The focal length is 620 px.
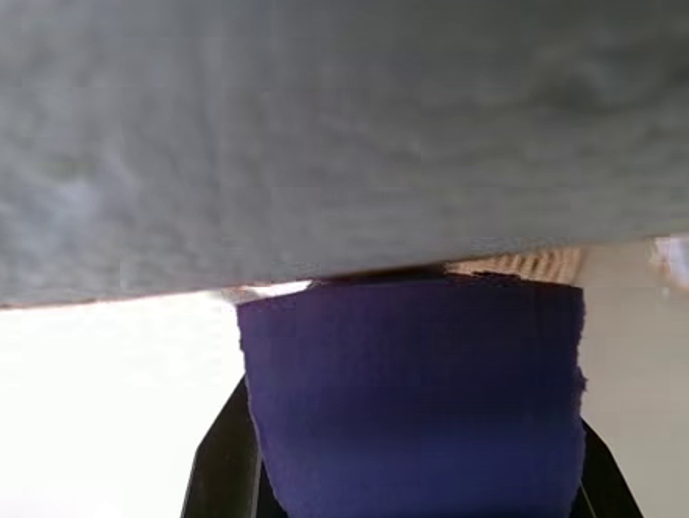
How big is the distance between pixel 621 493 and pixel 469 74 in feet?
0.164

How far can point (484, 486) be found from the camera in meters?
0.061

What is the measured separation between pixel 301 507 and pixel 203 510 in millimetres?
10

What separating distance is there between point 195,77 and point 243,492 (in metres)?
0.042

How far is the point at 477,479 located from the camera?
0.200 ft

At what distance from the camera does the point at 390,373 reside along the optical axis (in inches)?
2.33

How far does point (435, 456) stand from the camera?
0.061 metres

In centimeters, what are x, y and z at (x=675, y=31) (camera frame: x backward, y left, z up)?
(-4.7, -2.5, 1.7)

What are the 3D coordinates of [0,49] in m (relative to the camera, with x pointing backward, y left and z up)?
(-0.045, 0.026, 0.016)

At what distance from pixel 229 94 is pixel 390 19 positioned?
0.013 metres

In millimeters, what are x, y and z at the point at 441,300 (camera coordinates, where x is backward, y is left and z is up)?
(-58, -9, -4)

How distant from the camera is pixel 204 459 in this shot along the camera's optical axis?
0.067m

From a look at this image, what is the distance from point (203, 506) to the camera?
63 millimetres

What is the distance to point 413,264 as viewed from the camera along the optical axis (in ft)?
0.189

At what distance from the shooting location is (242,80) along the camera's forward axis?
4.7 cm

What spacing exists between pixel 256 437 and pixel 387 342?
0.021 metres

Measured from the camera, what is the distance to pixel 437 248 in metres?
0.057
